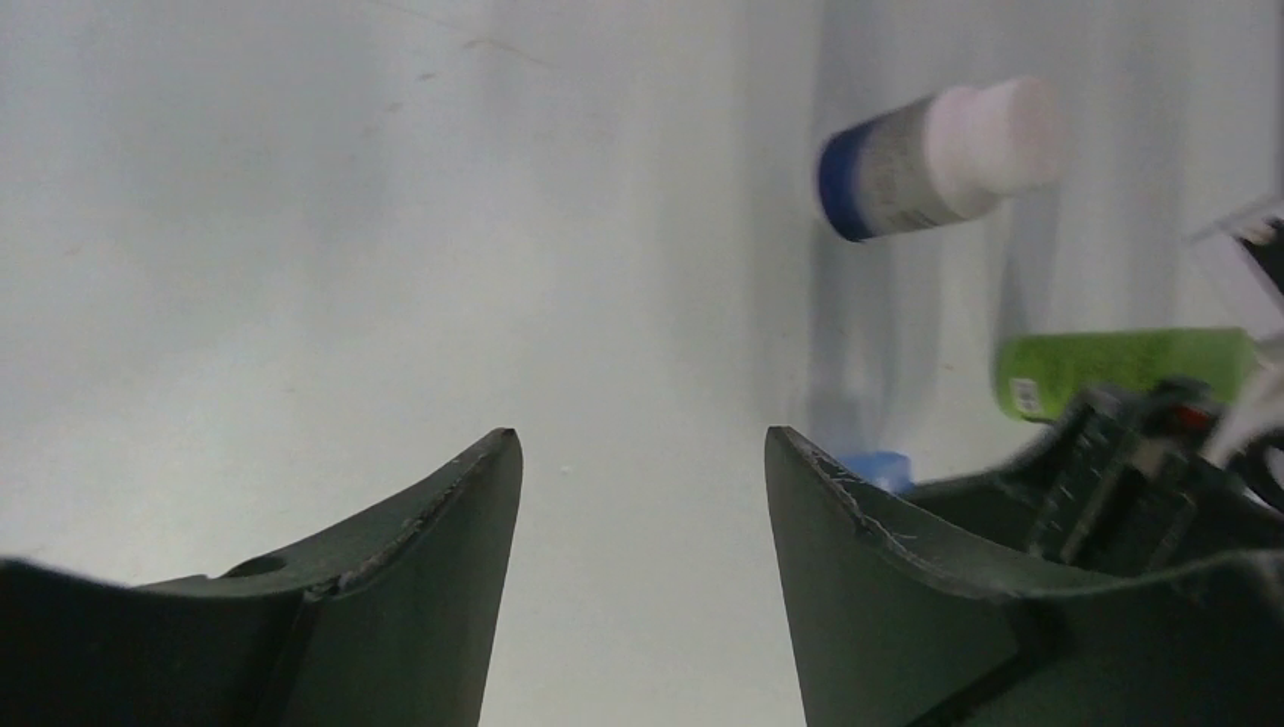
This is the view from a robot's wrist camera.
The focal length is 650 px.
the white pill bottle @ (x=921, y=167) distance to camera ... 9.5 in
